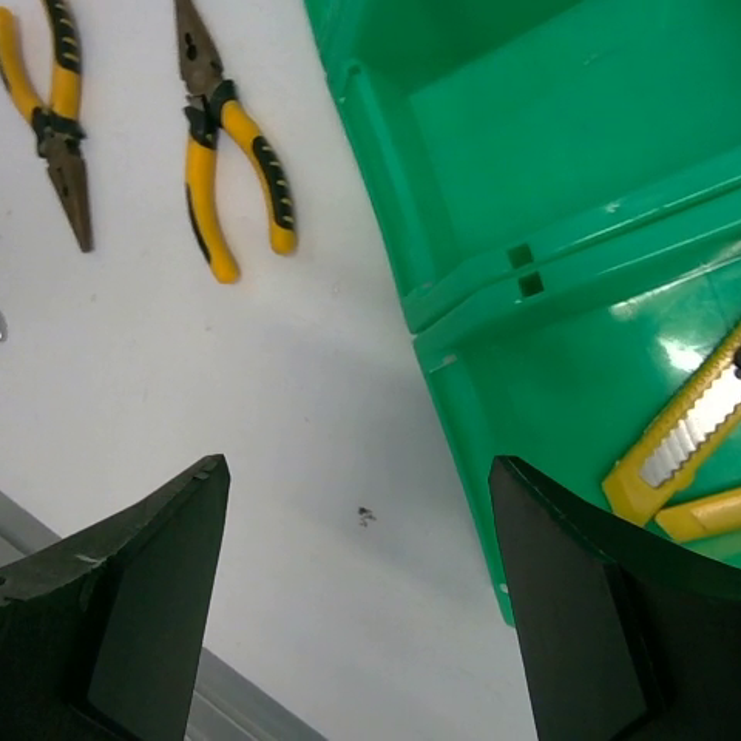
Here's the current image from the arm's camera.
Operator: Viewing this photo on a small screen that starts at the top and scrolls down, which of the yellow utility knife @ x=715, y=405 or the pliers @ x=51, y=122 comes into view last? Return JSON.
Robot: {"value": "the yellow utility knife"}
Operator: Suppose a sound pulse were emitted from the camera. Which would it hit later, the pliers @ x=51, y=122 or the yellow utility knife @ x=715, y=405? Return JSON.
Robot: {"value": "the pliers"}
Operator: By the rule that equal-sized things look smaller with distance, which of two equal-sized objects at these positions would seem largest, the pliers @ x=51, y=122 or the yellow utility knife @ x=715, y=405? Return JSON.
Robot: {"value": "the yellow utility knife"}
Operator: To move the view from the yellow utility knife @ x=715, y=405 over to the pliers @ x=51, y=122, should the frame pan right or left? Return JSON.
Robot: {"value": "left"}
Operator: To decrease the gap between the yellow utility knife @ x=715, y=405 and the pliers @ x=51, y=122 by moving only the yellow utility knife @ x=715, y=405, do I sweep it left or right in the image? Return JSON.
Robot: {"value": "left"}
